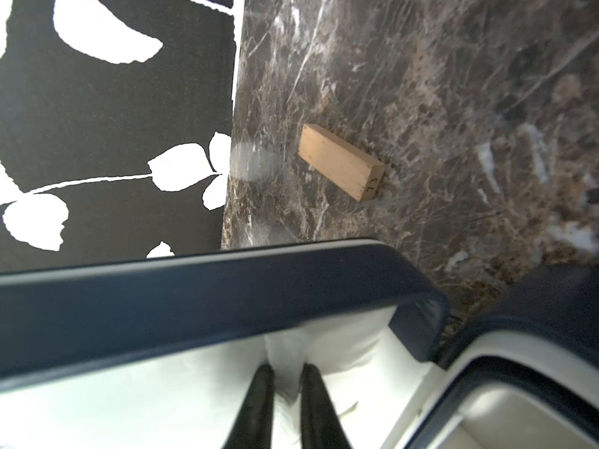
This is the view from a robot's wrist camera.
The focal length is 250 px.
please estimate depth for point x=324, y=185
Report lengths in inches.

8.5

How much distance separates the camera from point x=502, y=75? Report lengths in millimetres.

116

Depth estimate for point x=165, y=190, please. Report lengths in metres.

0.368

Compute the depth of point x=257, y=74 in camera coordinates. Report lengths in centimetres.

26.7

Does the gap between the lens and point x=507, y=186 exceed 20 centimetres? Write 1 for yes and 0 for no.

0

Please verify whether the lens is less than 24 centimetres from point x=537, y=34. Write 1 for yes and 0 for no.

1

